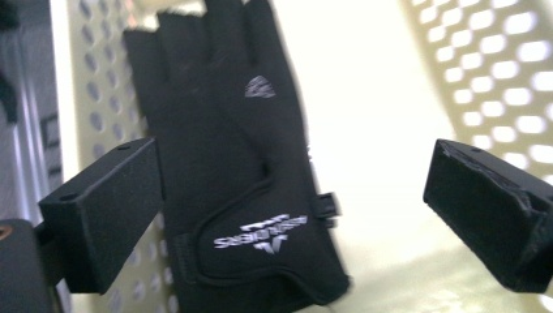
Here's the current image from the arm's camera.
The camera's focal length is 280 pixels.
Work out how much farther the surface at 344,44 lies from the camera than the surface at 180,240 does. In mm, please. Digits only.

55

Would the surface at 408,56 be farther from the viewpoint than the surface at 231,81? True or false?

True.

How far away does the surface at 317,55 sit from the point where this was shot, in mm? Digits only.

196

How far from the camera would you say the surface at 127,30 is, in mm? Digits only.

169

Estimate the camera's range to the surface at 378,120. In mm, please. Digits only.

186

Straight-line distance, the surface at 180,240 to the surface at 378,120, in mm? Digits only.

140

